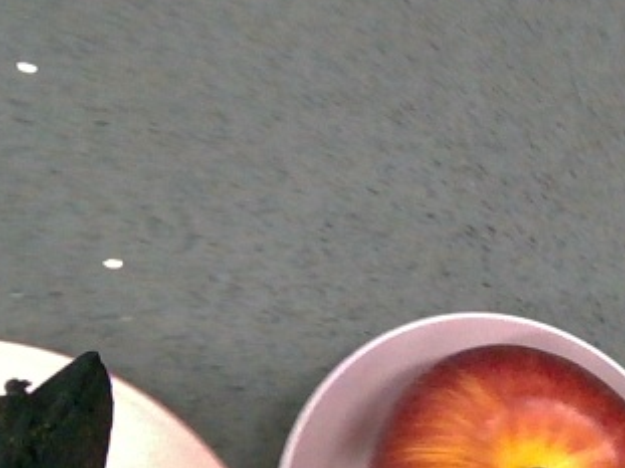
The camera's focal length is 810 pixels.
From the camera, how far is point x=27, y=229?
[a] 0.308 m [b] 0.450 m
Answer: [a] 0.308 m
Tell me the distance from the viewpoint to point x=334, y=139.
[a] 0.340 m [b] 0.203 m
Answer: [a] 0.340 m
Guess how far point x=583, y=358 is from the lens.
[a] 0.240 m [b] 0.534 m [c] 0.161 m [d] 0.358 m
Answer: [a] 0.240 m
